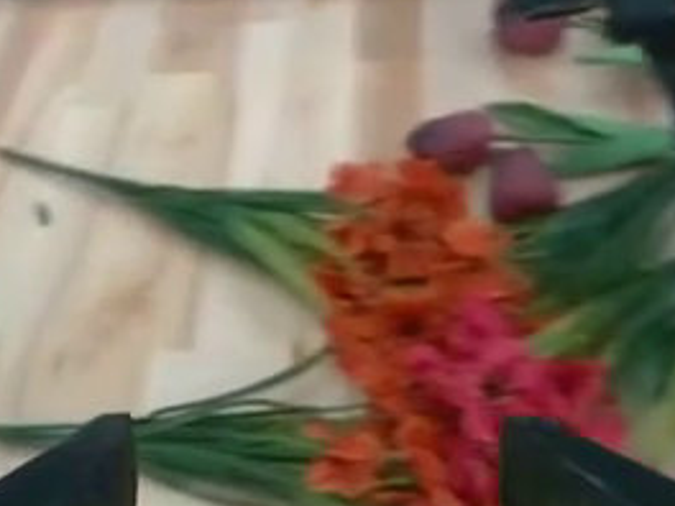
How far is the surface at 474,228 from the surface at 182,210? Report lengths in millimetres.
Close to 163 millimetres.

Tell me the distance between the camera and the surface at 75,246. Report lengths in millimetres.
Maybe 443 millimetres.

Now determine: the surface at 182,210 or the surface at 474,228, which is farther from the camera?
The surface at 182,210, I'd say.

Which has the lower depth value, the surface at 476,180 or the surface at 277,435?
The surface at 277,435, I think.

In terms of depth, which comes first from the camera: the surface at 382,152 or the surface at 420,228?
Going with the surface at 420,228.

Could you tell me how far apart the surface at 75,246 and the surface at 476,180 really are? Report lengths in millimetres.
My estimate is 220 millimetres.

